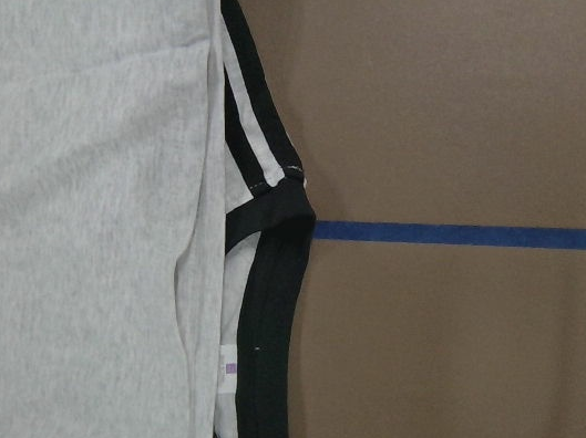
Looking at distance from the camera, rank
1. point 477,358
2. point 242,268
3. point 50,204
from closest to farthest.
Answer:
1. point 477,358
2. point 242,268
3. point 50,204

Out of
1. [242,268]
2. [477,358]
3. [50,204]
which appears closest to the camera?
[477,358]

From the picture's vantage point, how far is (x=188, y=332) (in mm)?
279

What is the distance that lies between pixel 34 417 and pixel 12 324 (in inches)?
2.10

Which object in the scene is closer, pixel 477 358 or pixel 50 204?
pixel 477 358

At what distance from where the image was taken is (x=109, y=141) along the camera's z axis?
0.936 ft

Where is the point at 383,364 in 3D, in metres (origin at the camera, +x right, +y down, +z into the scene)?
(0.046, 0.074, 0.260)

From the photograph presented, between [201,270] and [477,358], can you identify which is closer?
[477,358]

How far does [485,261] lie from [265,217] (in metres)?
0.113

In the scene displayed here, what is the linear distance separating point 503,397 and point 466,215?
9.1 centimetres

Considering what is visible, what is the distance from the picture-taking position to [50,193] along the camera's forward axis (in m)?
0.296

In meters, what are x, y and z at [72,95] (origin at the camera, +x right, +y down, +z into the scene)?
(-0.123, -0.069, 0.291)

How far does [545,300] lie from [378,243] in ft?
0.278

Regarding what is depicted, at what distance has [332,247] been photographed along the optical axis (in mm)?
266

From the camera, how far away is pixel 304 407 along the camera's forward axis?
0.267 meters

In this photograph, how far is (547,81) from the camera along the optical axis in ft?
0.809

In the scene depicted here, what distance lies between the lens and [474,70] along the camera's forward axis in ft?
0.833

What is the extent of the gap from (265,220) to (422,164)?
0.085 m

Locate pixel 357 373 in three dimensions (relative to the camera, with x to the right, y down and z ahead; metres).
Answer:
(0.033, 0.079, 0.262)

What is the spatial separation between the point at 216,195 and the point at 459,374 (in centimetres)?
15.4

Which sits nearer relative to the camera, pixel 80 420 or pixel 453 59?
pixel 453 59

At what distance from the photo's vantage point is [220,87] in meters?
0.267

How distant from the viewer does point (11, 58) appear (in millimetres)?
302
